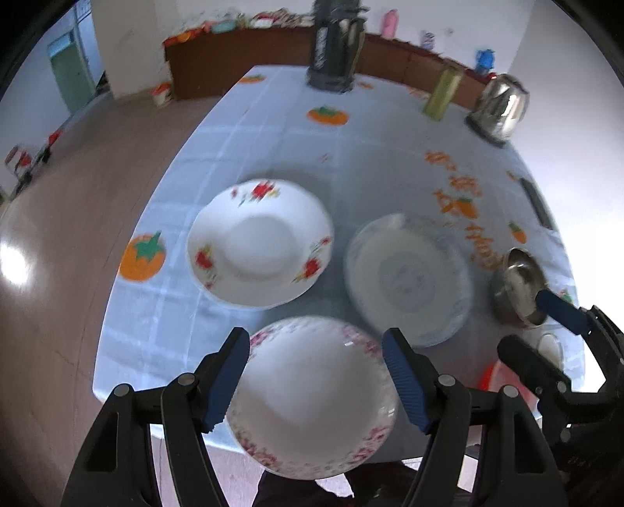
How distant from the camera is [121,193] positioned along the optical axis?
1.333 meters

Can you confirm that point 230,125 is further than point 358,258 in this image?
Yes

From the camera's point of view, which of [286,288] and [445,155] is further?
[445,155]

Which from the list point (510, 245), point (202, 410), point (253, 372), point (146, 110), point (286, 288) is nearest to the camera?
point (202, 410)

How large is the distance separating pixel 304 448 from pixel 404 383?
0.193m

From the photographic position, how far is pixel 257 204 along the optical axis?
12.50 inches

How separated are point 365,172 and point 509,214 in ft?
1.145

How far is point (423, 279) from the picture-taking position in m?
0.289

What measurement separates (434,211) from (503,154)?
0.500 metres

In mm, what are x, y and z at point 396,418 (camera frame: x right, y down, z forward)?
(95, 174, 227)

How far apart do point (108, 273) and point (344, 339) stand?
154.4 centimetres

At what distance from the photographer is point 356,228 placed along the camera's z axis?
1.076 ft

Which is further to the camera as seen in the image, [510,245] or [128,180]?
[128,180]

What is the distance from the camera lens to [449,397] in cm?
6.6

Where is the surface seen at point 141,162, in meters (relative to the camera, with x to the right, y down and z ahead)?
(-1.451, -0.891, 1.476)

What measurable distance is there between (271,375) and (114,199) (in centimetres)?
195.1

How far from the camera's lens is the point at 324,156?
1.273ft

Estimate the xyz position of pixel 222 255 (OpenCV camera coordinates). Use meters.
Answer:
(-0.118, -0.017, 0.290)

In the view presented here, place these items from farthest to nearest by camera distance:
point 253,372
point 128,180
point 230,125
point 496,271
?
point 128,180, point 230,125, point 496,271, point 253,372

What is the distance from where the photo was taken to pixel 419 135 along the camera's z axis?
460mm

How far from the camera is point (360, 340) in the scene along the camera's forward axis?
0.241 meters

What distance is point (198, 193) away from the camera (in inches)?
13.24

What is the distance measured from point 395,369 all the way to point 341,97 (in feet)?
2.103
